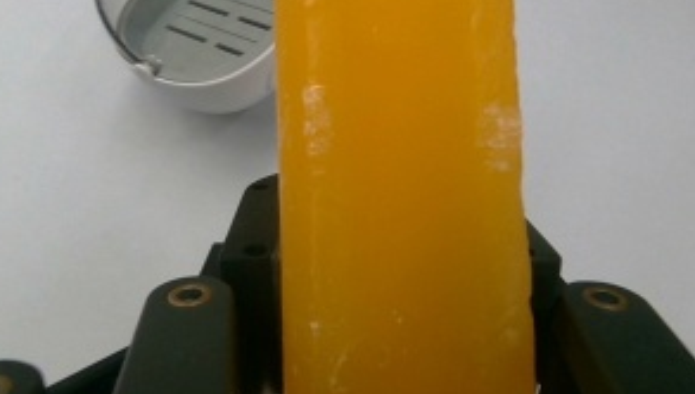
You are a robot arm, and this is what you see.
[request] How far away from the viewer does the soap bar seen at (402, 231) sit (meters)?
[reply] Somewhere near 0.072 m.
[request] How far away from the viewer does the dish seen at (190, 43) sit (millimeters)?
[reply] Maybe 219 mm.
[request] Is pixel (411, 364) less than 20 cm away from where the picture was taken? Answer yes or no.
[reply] Yes.
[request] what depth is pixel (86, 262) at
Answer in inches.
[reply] 9.0 in, roughly.
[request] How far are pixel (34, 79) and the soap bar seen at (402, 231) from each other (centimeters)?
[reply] Best guess: 25.9 cm.
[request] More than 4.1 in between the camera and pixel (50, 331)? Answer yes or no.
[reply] Yes.
